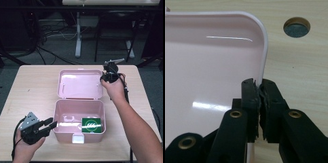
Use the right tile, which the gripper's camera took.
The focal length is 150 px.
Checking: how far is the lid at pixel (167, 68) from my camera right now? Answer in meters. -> 0.206 meters
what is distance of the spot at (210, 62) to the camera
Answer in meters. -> 0.194 meters
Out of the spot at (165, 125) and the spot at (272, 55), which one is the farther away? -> the spot at (272, 55)
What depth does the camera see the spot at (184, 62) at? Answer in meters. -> 0.202 meters
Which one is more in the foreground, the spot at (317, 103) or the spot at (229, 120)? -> the spot at (229, 120)
